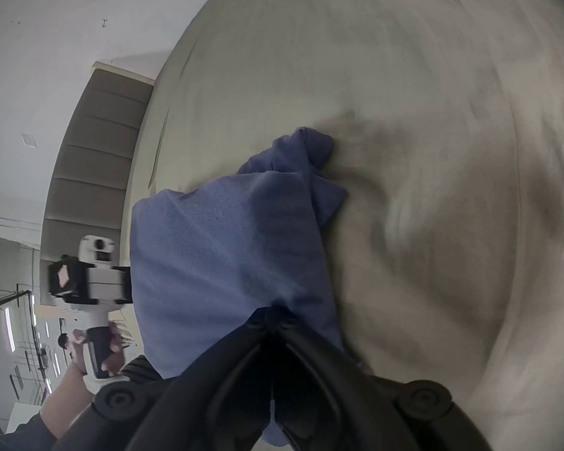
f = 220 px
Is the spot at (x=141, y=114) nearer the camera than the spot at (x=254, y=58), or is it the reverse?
That would be the spot at (x=254, y=58).
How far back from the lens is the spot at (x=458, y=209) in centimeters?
Depth: 6.7 cm.
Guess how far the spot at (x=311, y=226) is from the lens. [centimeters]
It's roughly 10.7 cm from the lens.
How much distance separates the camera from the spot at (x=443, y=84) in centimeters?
Estimated at 6.9 cm.
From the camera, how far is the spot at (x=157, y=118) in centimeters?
Around 46.2 cm.
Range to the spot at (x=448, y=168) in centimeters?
That's 7.1 cm.
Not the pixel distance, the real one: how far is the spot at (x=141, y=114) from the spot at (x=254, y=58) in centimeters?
Close to 98.7 cm.
